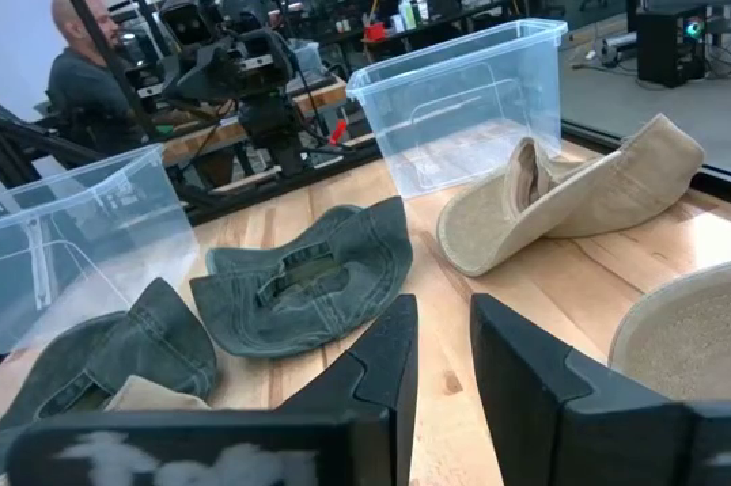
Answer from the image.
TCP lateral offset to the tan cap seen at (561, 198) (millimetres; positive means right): 104
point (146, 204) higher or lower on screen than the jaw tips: higher
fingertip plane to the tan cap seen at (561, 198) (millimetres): 225
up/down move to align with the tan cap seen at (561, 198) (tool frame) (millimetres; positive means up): -29
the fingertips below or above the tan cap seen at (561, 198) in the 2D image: below
